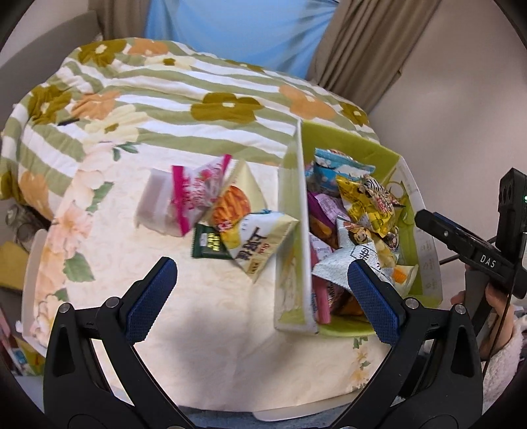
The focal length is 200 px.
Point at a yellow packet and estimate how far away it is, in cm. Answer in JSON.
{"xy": [251, 242], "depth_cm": 24.1}
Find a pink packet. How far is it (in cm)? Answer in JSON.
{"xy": [196, 188], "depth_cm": 26.9}
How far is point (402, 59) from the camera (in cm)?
85.3
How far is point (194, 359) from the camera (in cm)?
20.0
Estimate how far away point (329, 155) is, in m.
0.287
